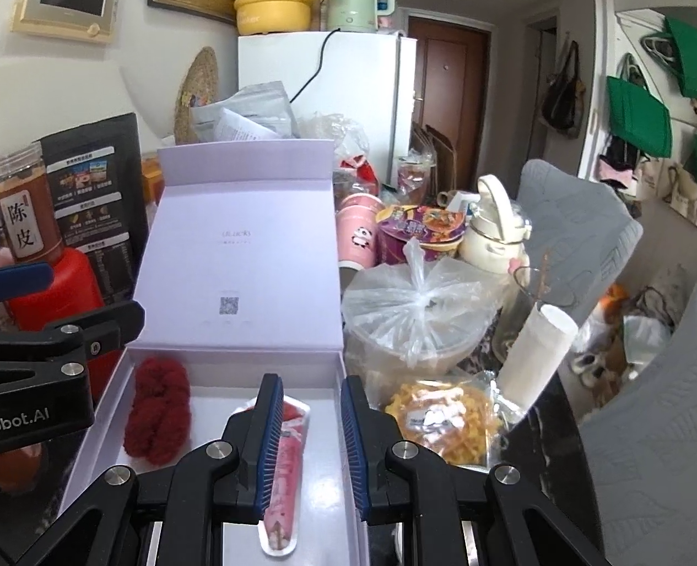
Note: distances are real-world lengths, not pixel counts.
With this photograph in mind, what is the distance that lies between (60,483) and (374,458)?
1.071 feet

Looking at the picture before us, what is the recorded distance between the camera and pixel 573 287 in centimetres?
50.6

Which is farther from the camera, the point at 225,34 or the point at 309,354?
the point at 225,34

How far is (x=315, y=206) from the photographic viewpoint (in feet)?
1.290

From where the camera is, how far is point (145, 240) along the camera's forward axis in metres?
0.346

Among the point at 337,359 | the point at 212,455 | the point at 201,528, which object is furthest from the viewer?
the point at 337,359

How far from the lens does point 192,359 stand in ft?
0.982

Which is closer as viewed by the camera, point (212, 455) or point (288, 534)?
point (212, 455)

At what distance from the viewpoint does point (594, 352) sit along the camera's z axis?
4.626ft

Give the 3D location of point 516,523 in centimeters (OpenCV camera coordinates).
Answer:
(3.8, 5.0, 5.2)

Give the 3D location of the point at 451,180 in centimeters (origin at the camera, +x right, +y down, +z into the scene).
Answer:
(31.5, -30.7, 96.1)

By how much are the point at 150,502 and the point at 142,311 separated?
0.097 m

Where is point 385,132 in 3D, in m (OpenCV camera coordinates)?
(0.114, -0.427, 0.897)

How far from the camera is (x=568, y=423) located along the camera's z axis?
31.5cm

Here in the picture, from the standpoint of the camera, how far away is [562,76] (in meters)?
1.499

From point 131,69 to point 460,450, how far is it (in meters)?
0.810

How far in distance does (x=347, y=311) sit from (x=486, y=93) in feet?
12.026

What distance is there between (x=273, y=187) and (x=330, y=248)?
115 mm

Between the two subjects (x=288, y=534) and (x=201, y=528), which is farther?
(x=288, y=534)

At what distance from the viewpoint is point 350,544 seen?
0.201 metres

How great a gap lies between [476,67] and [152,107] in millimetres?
3596

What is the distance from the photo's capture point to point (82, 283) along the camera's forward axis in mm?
244

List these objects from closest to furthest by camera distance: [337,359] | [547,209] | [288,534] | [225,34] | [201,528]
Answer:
[201,528] < [288,534] < [337,359] < [547,209] < [225,34]
